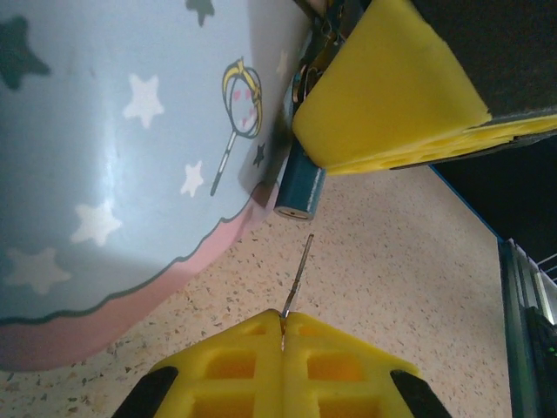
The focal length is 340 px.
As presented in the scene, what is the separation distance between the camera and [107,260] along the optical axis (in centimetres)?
4.7

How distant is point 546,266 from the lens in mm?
591

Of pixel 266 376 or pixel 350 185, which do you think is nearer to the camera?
pixel 266 376

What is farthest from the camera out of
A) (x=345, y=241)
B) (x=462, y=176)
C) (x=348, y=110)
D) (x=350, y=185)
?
(x=462, y=176)

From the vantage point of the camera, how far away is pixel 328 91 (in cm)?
7.7

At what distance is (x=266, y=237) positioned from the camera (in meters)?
0.217

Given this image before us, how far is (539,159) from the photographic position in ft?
1.823

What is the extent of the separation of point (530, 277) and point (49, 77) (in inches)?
26.21

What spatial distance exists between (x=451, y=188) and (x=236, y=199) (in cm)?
60.8

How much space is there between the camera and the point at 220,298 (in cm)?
16.8

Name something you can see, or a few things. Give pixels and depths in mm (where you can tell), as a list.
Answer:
- padlock (300, 185): 83 mm
- cartoon tin (113, 174): 44 mm
- key (298, 270)

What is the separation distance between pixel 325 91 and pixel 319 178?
2.1 centimetres

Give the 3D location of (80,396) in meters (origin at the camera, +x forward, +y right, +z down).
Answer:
(0.111, -0.066, 0.062)

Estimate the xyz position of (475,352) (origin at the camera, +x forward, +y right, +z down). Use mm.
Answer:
(284, 167, 122)

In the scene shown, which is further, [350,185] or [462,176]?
[462,176]

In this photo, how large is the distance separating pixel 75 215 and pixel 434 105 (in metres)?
0.067

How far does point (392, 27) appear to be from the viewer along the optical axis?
0.226 feet

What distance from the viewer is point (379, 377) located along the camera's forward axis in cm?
6.1
